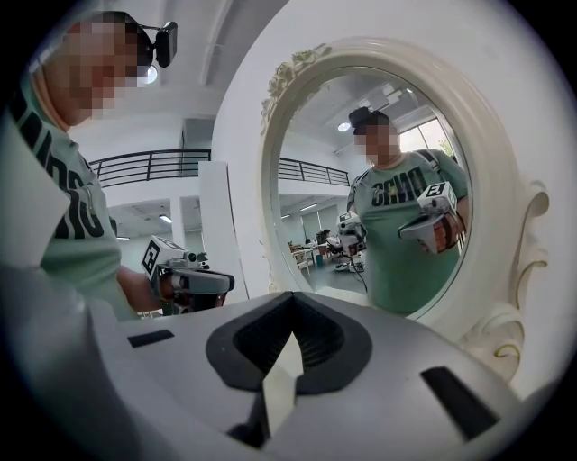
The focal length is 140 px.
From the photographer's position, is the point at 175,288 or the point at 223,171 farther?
the point at 223,171

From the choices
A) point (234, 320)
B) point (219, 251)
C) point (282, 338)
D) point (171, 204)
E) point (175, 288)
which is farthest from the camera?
point (171, 204)

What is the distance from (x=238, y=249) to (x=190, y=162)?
11.389 feet

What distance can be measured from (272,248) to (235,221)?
757 millimetres

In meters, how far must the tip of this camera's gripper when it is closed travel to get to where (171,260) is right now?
0.23

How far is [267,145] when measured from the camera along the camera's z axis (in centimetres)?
38.8

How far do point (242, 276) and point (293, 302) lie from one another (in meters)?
1.14

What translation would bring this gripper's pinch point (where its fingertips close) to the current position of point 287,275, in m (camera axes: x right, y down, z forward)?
(-0.004, 0.094, 0.303)

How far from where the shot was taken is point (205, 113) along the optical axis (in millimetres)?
2992

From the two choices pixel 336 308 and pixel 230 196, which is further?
pixel 230 196

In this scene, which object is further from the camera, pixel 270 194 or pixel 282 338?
pixel 270 194

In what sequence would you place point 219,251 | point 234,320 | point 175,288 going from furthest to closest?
point 219,251
point 175,288
point 234,320

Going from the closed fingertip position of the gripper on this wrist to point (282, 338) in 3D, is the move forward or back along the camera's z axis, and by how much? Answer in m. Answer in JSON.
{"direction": "back", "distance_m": 0.020}

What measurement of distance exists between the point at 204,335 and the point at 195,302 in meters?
0.22

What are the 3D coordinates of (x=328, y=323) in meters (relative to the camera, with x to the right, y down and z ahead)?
(0.022, 0.056, 0.068)

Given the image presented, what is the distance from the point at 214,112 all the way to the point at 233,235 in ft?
14.58

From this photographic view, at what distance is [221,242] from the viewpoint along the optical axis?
3.418ft

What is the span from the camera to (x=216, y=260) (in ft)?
3.30

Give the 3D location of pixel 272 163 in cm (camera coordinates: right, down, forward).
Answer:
(-5.9, -21.4, 42.6)

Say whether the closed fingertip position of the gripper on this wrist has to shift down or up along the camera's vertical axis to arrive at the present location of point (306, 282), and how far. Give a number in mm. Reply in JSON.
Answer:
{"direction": "down", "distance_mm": 113}

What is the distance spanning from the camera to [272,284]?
48.7cm

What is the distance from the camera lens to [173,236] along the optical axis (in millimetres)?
2424

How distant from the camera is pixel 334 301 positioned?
89 mm

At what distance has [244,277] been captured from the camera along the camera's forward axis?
109.6cm

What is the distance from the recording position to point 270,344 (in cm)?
7.6

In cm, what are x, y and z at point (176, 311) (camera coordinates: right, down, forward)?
(-19.5, 14.3, 17.1)

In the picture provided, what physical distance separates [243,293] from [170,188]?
3.12 m
